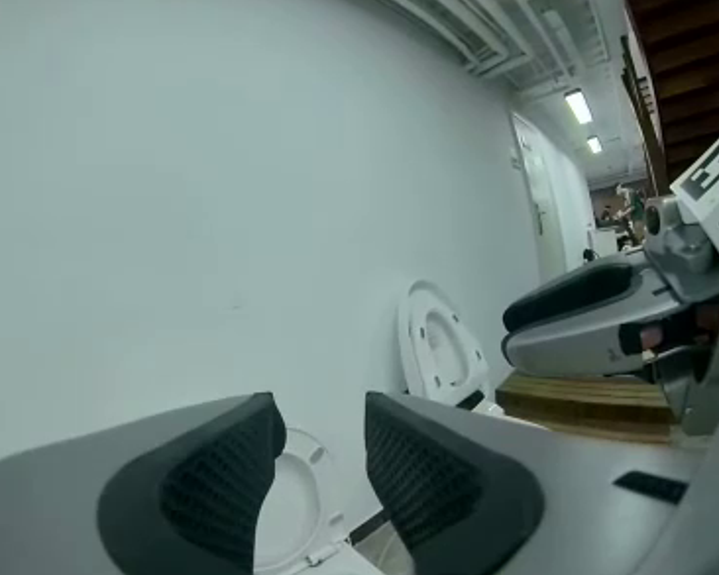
(1) Measure the surface at (118, 97) to the seat seen at (301, 483), straight line. I need it in feet. No need to be exact.
Solution: Roughly 4 feet in a straight line.
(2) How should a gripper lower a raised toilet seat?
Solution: Hold its edge and lower it gently.
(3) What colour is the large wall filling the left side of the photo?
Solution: The wall is a pale, slightly bluish white.
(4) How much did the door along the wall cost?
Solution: The photo can't show what the door cost, so I can't tell.
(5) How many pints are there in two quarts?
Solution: Four pints.
